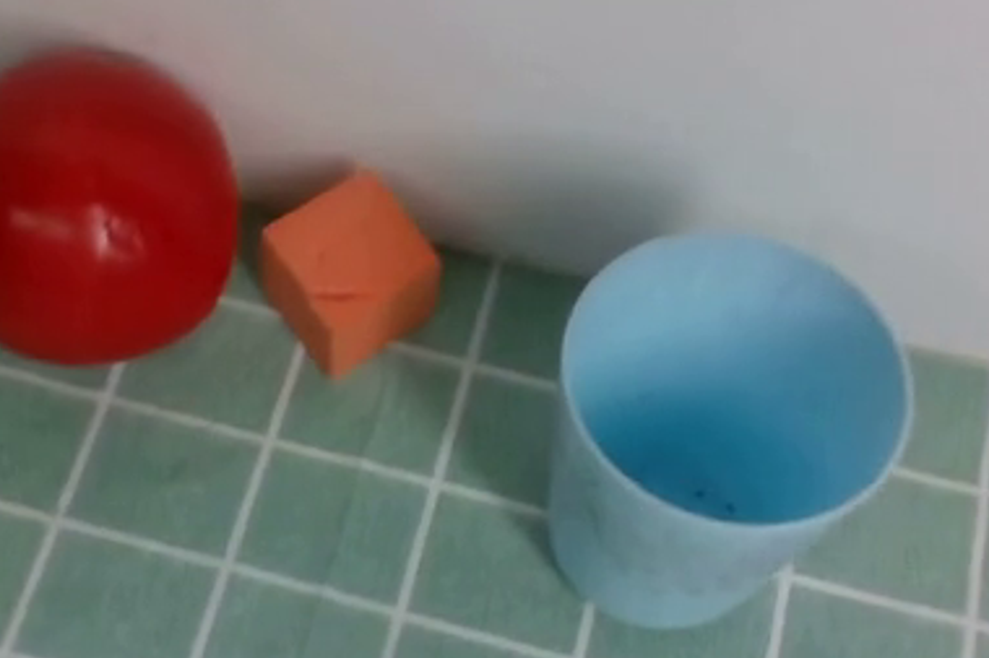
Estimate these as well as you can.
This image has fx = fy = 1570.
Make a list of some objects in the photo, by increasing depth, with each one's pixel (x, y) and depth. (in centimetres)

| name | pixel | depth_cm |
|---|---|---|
| light blue cup | [727, 401] | 42.2 |
| orange block | [350, 271] | 45.7 |

